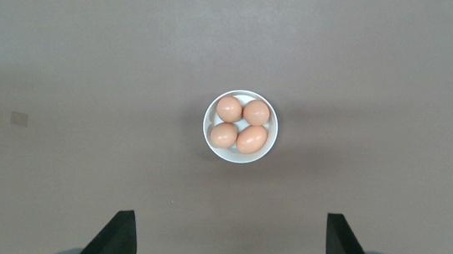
- Quick one: is the bowl under 0.07m wide? Reply YES or NO.
- NO
- What gripper opening do I need for the egg at (252, 137)?
- 0.047m
- How far from the bowl at (230, 154) is the egg at (252, 137)?
- 0.047m
- How far does the camera sit from the egg at (252, 137)?
- 0.519m
